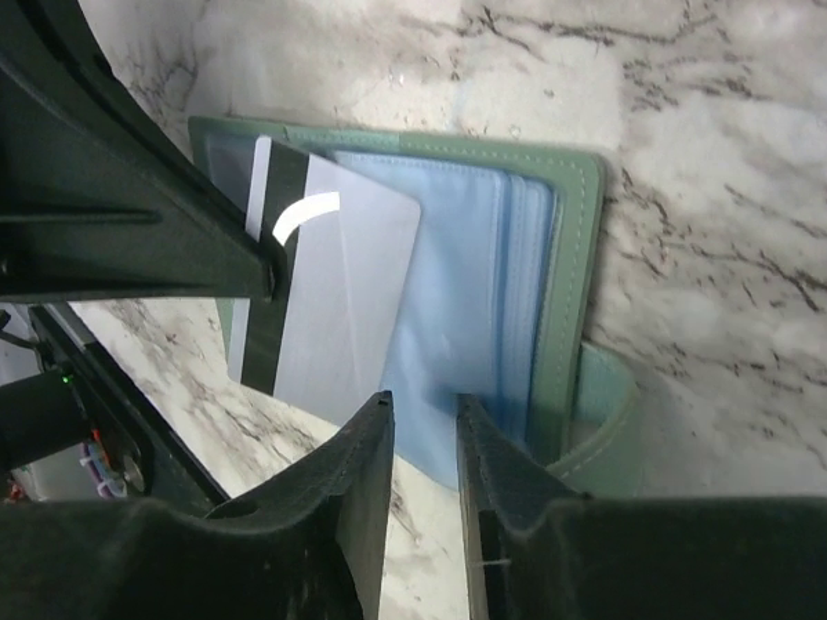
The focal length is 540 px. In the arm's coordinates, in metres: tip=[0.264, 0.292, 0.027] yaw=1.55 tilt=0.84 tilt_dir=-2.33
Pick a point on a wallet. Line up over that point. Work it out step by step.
Wallet: pixel (581, 414)
Going straight down, the gripper lands at: (444, 395)
Offset right in the image ≈ 0.040 m
Offset up in the image ≈ 0.005 m (measured parallel to the ground, though from here the point appears below the landing spot)
Image right, in the arm's axes = (cos(yaw), sin(yaw)) = (cos(1.55), sin(1.55)) = (0.021, 1.000)
Image up, in the arm's axes = (-sin(yaw), cos(yaw)) = (-1.000, 0.021)
Move = offset right * image right + offset up * image up = 0.040 * (0.021, 1.000) + 0.005 * (-1.000, 0.021) = (-0.004, 0.040) m
New position = tip + move = (0.264, 0.292) + (-0.004, 0.040) = (0.260, 0.332) m
Length of the move = sqrt((-0.004)^2 + 0.040^2) = 0.040 m
Lined up already (within 0.02 m)? 0.040 >= 0.02, so no
